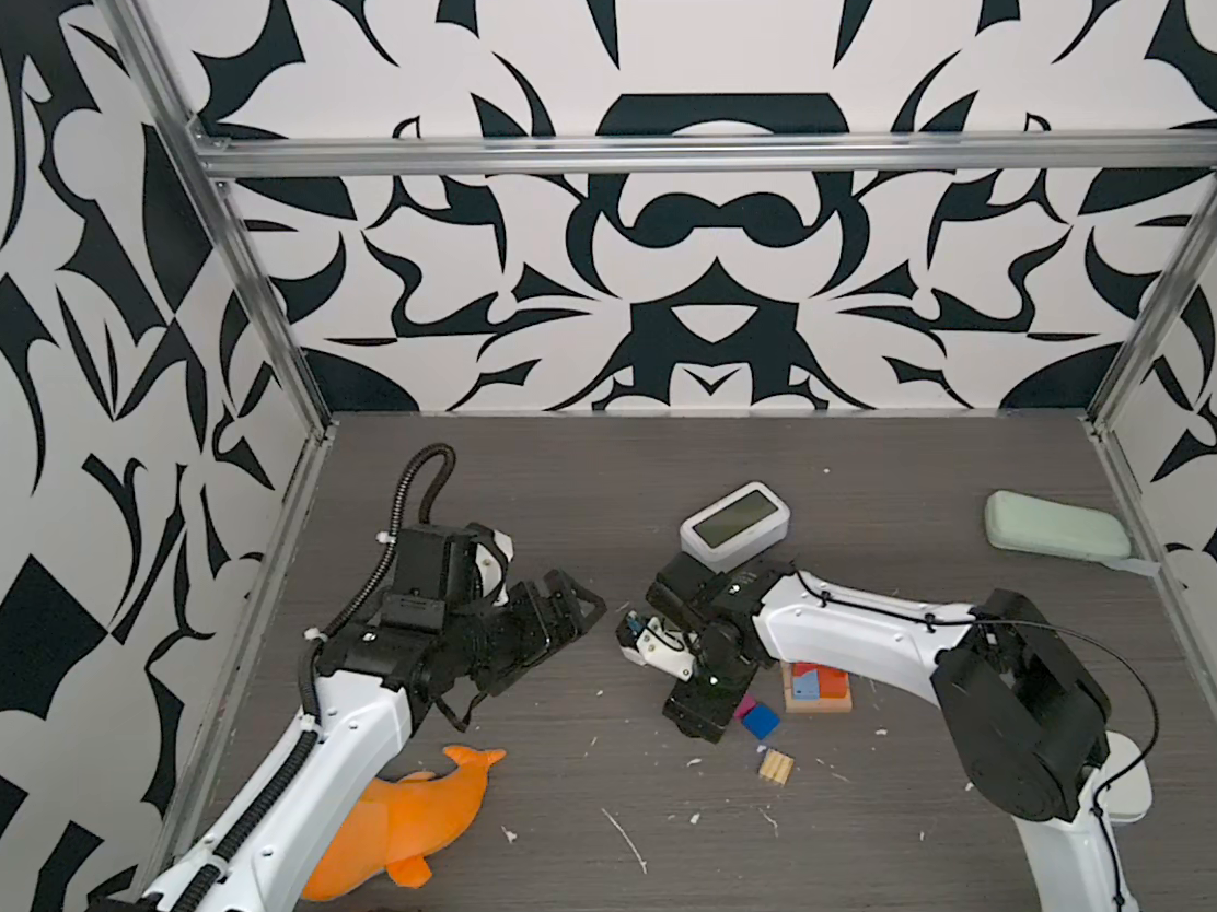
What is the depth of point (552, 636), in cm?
72.2
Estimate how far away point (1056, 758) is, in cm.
52.9
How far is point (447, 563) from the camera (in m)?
0.650
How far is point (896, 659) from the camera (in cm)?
57.8
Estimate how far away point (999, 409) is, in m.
1.279
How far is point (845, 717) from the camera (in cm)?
93.4
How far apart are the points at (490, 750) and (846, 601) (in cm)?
46.1
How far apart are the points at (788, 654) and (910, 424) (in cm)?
68.5
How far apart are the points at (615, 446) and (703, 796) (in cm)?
57.5
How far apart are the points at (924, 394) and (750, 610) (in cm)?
70.7
